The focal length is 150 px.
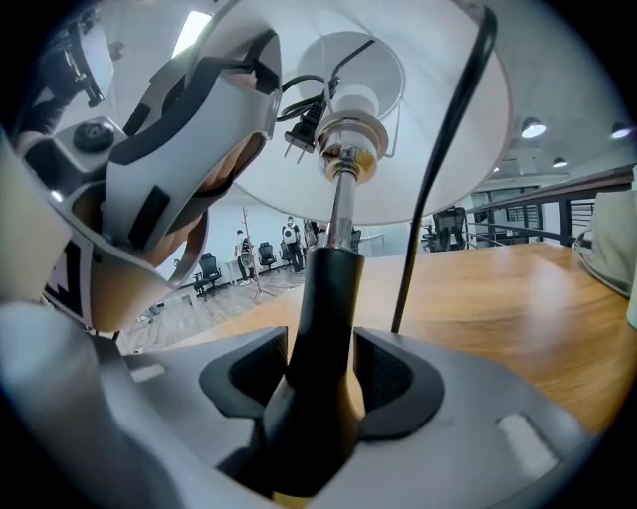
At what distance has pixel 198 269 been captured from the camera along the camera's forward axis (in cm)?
347.2
